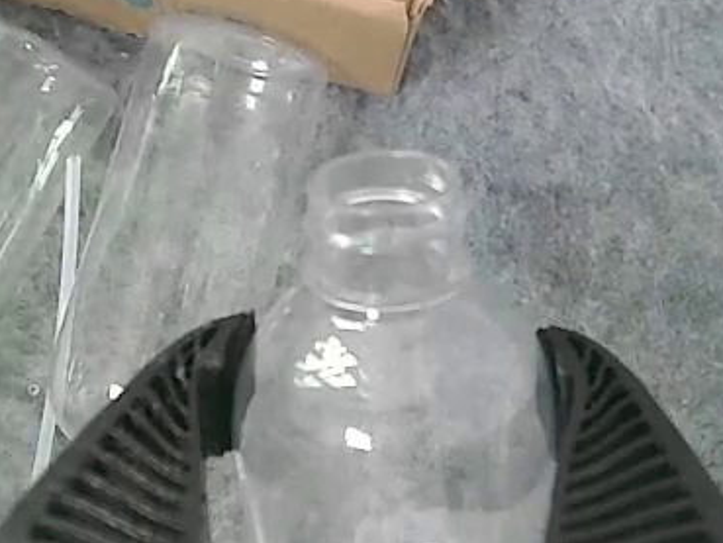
<question>Out of the surface at column 173, row 414 and the surface at column 371, row 136, which one is the farther away?</question>
<answer>the surface at column 371, row 136</answer>
<question>Need depth of the surface at column 651, row 136 from the camera.</question>
<answer>22.4 centimeters</answer>
<question>Quick one: depth of the surface at column 155, row 81?</question>
<answer>21.3 centimeters</answer>
<question>The surface at column 671, row 108 is how far from the camera?</question>
<answer>22.5 centimeters</answer>
<question>If I'm looking through this camera, how far away is the surface at column 38, row 461?</question>
<answer>21.7 centimeters</answer>
<question>Looking at this photo, what's the depth of the surface at column 234, row 46?</question>
<answer>20.3 centimeters</answer>
<question>I'm wondering how far the surface at column 651, row 136 is from the surface at column 173, row 414.</question>
<answer>15.6 centimeters</answer>
